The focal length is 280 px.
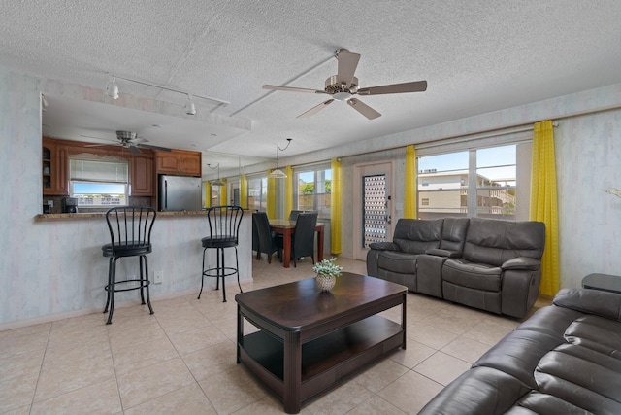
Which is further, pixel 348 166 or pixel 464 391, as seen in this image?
pixel 348 166

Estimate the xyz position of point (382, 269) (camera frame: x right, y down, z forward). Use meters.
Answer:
(1.06, 0.91, 4.09)

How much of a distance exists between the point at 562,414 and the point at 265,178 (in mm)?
7846

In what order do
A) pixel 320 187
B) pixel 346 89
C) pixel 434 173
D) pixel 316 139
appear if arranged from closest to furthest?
pixel 346 89
pixel 434 173
pixel 316 139
pixel 320 187

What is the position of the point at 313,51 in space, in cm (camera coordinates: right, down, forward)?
(3, -133, 238)

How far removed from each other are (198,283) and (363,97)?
322 cm

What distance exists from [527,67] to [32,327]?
5358 mm

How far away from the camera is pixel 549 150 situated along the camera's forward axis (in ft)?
11.3

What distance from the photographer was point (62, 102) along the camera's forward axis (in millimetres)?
3148

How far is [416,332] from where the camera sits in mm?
2639

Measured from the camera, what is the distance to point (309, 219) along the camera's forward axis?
213 inches

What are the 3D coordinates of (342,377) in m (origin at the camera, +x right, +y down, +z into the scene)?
(0.21, 1.14, 1.88)

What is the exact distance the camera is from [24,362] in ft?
6.95

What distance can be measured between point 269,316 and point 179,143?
4.47 meters

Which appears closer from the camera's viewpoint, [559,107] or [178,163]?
[559,107]

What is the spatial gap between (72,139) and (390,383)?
20.3 feet

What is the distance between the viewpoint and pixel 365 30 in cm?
211

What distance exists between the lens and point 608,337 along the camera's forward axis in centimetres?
162

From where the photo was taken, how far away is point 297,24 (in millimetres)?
2045

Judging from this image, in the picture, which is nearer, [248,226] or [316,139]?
[248,226]

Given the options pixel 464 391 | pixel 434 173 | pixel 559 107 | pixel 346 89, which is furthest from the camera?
pixel 434 173

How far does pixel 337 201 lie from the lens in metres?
6.41

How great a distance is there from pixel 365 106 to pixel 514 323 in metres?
2.68
